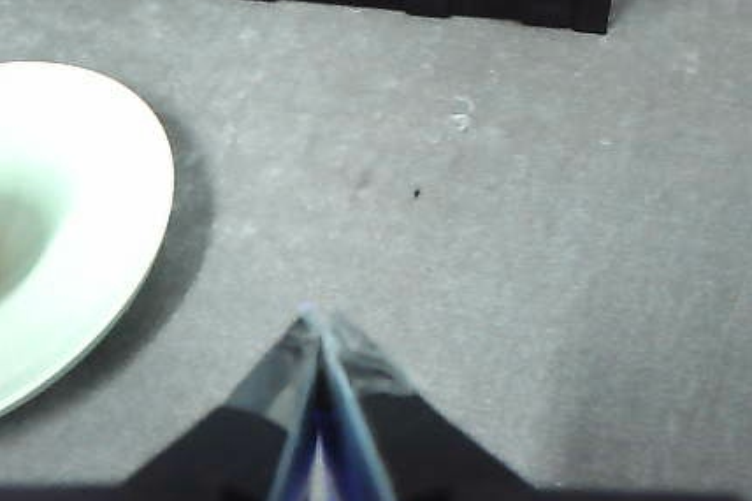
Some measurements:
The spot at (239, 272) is 0.0 inches above the table.
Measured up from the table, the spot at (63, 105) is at 0.7 inches.
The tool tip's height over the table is 6.0 inches.
